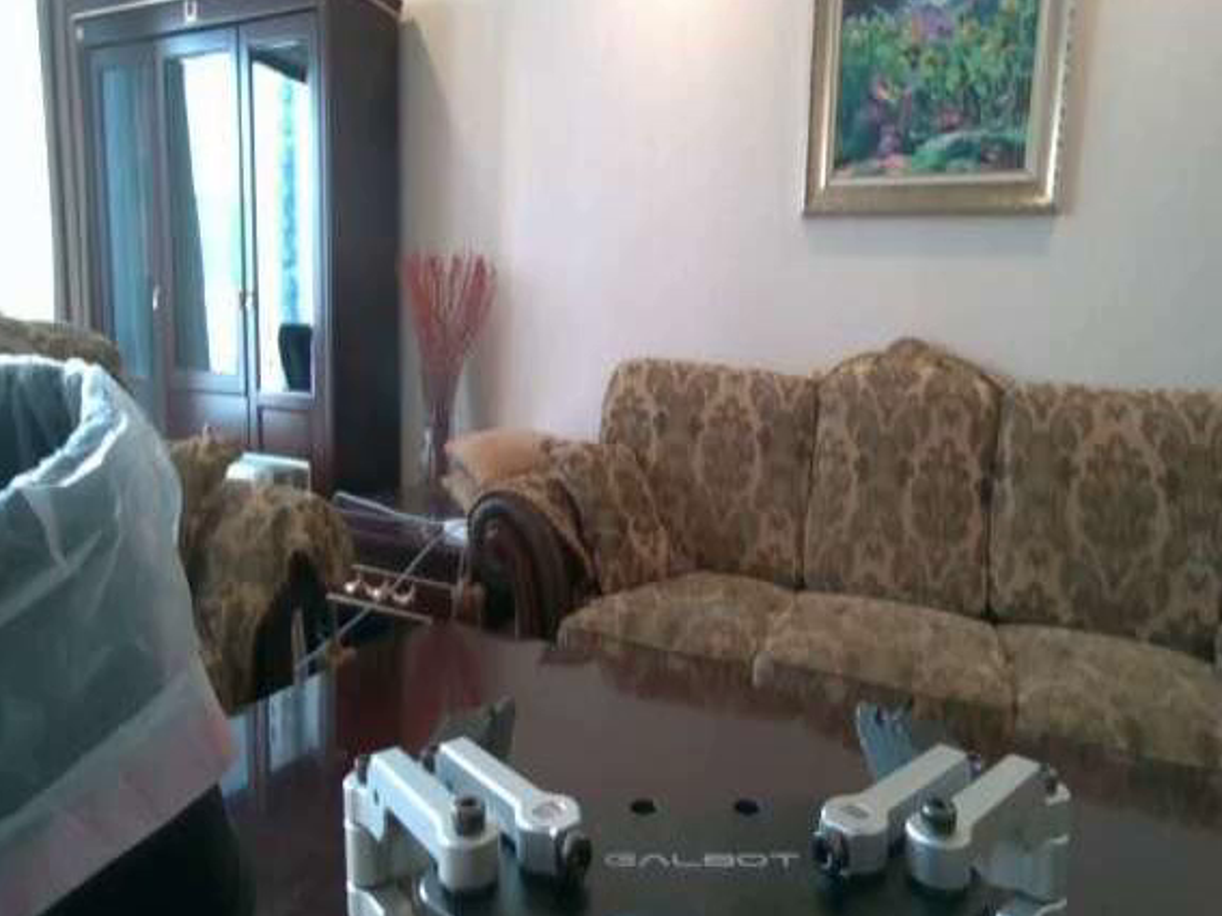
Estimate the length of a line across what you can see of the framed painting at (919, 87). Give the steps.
Physical size ≈ 78.1 cm
Edges: (813, 87), (1065, 87)
Size in pixels = 1065 - 813 = 252 px
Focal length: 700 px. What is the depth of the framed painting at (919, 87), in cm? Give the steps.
Depth = focal length * physical size / size in pixels = 700 * 78.1 / 252 = 216.9 cm
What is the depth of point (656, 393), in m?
2.454
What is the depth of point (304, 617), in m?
1.717
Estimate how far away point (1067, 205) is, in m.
2.214
